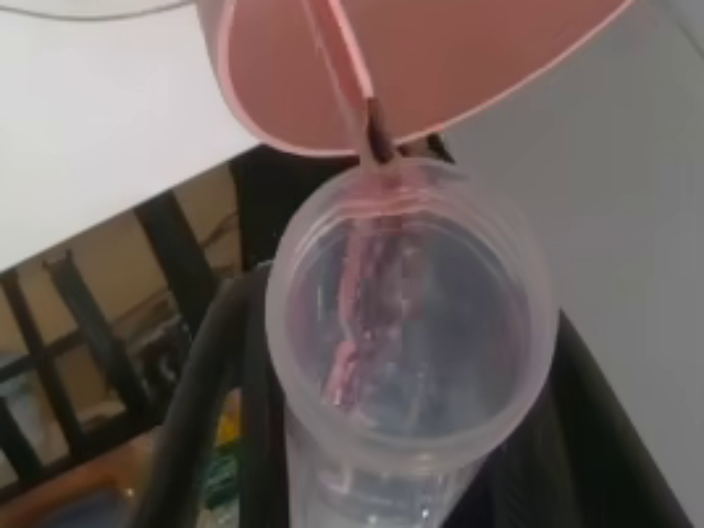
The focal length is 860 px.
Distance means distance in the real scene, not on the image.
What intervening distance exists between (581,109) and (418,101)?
0.208 m

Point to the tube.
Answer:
(405, 358)

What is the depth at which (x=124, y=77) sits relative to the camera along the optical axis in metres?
0.301

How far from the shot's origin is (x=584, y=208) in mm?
461

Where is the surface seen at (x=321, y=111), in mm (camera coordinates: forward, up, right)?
(254, 44, -9)

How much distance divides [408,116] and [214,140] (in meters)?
0.122

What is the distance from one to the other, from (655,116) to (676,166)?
1.06 inches

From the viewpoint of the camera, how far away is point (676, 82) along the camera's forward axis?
0.425m

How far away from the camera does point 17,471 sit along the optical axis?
0.861 m

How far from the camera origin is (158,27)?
0.947 ft

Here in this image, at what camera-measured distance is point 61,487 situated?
829 millimetres

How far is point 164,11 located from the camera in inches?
11.18

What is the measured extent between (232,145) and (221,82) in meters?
0.185

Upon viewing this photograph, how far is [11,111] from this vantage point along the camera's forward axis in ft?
0.939

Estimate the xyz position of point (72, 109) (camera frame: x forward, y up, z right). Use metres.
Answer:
(0.303, 0.054, -0.099)
